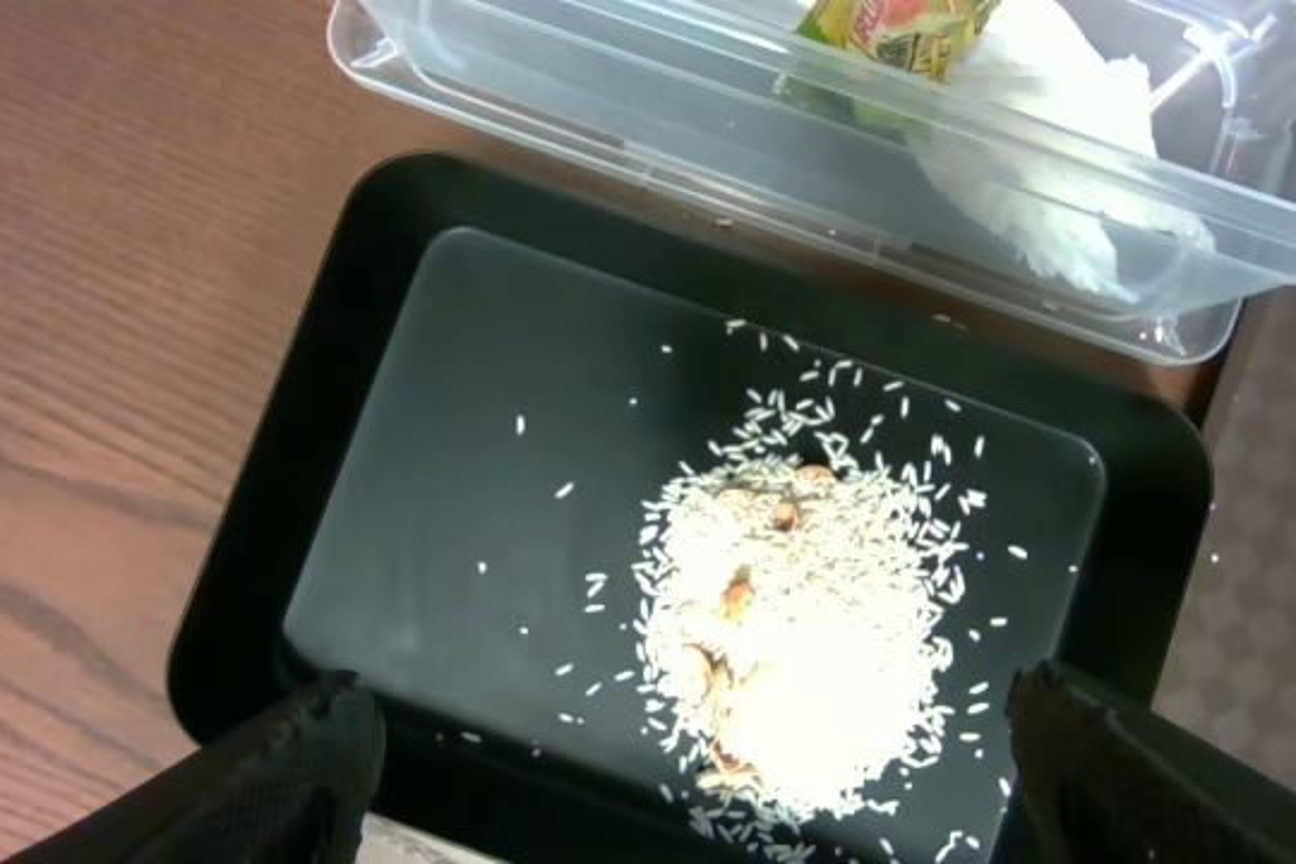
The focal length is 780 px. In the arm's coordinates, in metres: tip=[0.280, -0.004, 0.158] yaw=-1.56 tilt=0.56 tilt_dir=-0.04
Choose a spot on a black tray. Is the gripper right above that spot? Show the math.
Black tray: at (502, 301)
Spot straight below the gripper: (670, 587)
Error right in the image ~ -0.058 m
Error up in the image ~ 0.096 m
Image right, in the arm's axes = (cos(yaw), sin(yaw)) = (cos(-1.56), sin(-1.56)) = (0.011, -1.000)
Image up, in the arm's axes = (-sin(yaw), cos(yaw)) = (1.000, 0.011)
Move = error right * image right + error up * image up = -0.058 * (0.011, -1.000) + 0.096 * (1.000, 0.011) = (0.095, 0.059) m
Target = tip + move = (0.280, -0.004) + (0.095, 0.059) = (0.375, 0.055) m
Distance to move = sqrt(0.095**2 + 0.059**2) = 0.112 m
Lined up (within 0.02 m)? 0.112 >= 0.02, so no
